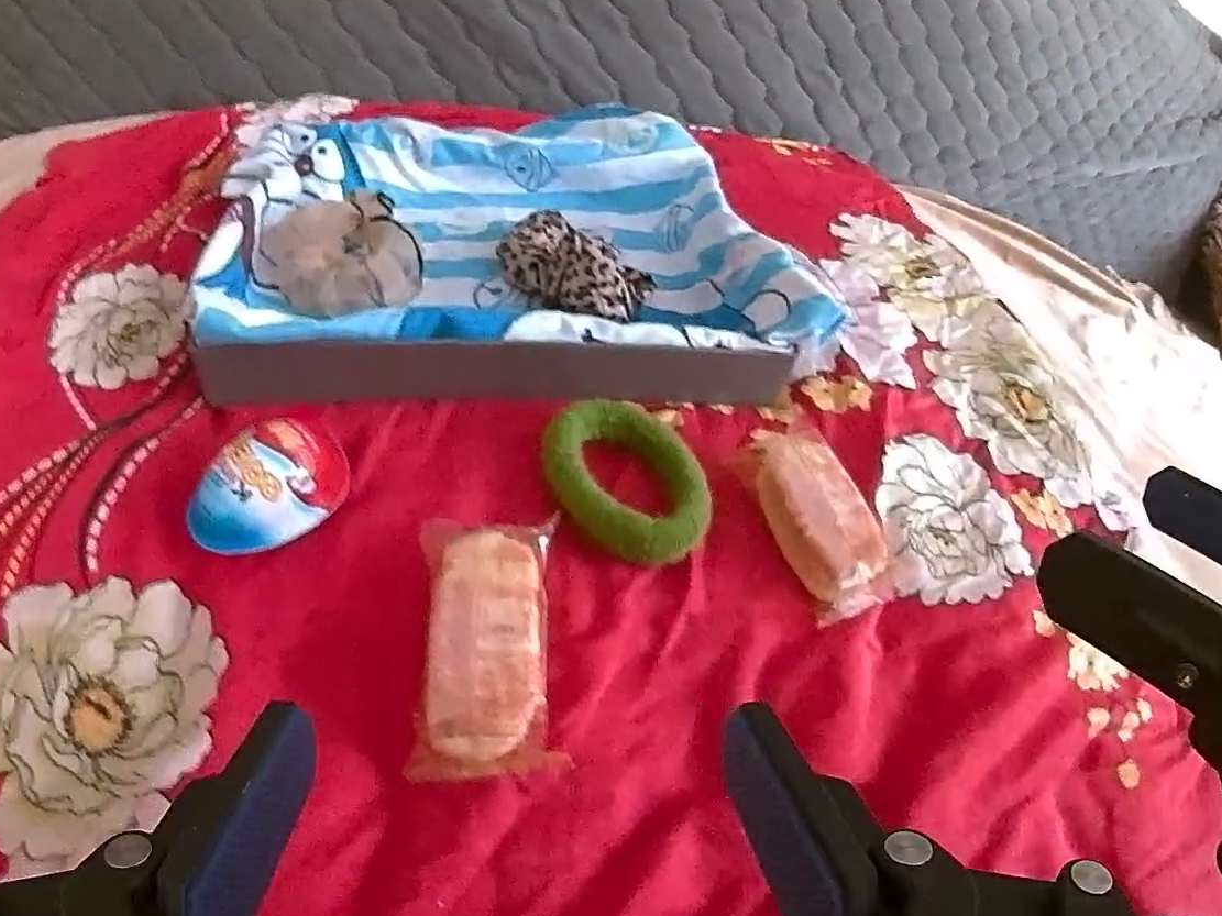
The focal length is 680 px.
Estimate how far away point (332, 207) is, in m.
0.328
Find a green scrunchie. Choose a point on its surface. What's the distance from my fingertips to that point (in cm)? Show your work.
Where the fingertips would meet: pixel (524, 708), depth ≈ 13.1 cm
Green scrunchie: pixel (612, 525), depth ≈ 26.8 cm
Ahead = object depth − fingertip depth = 26.8 − 13.1 = 13.7 cm
Right of the fingertips ≈ 3.4 cm
Down from the fingertips ≈ -3.7 cm
Distance = √(ahead² + right² + down²) = √(13.7² + 3.4² + (-3.7)²) = 14.6 cm
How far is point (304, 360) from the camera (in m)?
0.292
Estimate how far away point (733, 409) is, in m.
0.345
